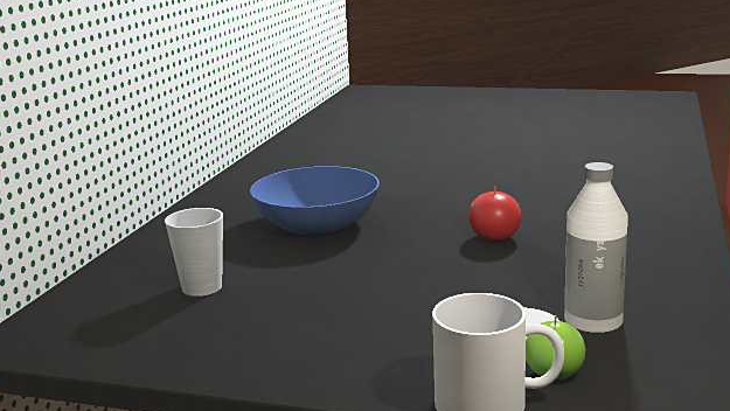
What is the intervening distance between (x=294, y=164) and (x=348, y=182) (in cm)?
28.1

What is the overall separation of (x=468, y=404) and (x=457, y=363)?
0.042 metres

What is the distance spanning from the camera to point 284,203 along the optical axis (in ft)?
4.603

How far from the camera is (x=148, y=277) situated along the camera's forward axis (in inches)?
47.63

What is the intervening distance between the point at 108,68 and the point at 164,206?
26.8 centimetres

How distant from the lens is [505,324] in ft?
2.895

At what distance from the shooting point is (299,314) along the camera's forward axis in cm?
108.2

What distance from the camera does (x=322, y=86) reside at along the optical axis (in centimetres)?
214.8

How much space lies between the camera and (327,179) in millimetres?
1431

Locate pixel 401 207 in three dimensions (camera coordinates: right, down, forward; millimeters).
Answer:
(58, 3, 1424)

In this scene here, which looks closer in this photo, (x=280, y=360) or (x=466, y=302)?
(x=466, y=302)

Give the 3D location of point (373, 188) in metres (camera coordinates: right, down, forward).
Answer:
(0.013, -0.026, 1.366)

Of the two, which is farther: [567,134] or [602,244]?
[567,134]

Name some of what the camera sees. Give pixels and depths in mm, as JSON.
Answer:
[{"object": "mug", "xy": [485, 361], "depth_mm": 814}, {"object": "cup", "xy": [197, 249], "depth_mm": 1117}, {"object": "bottle", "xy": [596, 255], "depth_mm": 972}, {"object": "bowl", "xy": [314, 194], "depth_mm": 1427}]

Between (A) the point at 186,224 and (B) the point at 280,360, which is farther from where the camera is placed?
(A) the point at 186,224

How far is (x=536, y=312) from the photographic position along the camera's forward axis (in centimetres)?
104.8

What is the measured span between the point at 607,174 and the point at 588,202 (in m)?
0.037

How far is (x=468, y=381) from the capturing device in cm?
82.4
